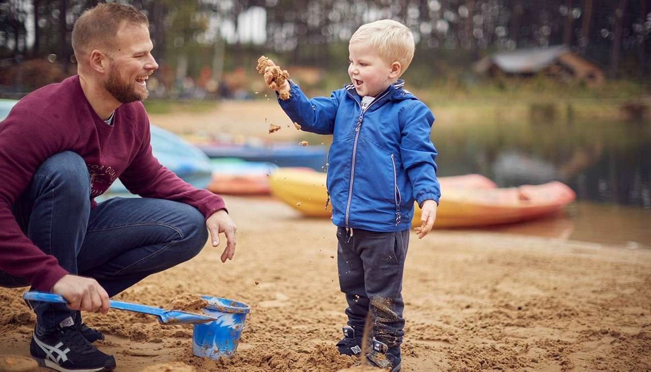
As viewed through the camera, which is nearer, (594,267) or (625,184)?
(594,267)

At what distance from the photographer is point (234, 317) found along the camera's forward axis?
85.5 inches

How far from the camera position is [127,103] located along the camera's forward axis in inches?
87.8

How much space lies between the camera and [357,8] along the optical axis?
35.0 metres

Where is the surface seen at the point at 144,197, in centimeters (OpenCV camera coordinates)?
(-72, 5, 240)

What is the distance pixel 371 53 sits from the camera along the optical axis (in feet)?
7.84

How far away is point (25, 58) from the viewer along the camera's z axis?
15.1 ft

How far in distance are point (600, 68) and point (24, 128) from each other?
2484 centimetres

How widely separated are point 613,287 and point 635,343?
1346 mm

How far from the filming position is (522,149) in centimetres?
1859

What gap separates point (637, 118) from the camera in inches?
886

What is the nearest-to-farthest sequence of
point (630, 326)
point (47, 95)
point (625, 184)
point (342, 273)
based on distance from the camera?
1. point (47, 95)
2. point (342, 273)
3. point (630, 326)
4. point (625, 184)

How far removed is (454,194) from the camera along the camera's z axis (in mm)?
8047

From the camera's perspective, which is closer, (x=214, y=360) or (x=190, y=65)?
(x=214, y=360)

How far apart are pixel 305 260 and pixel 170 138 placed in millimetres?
2616

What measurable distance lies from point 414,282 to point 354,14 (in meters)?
32.8

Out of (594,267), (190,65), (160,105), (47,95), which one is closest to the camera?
(47,95)

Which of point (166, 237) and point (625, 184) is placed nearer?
point (166, 237)

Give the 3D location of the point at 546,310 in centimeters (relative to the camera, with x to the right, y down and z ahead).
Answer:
(121, 68, 334)

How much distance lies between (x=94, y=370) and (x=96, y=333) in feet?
1.20

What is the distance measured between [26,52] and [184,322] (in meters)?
3.47

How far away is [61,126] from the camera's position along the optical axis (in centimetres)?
195

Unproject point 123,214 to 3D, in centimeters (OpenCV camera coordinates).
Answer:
(-74, 10, 222)
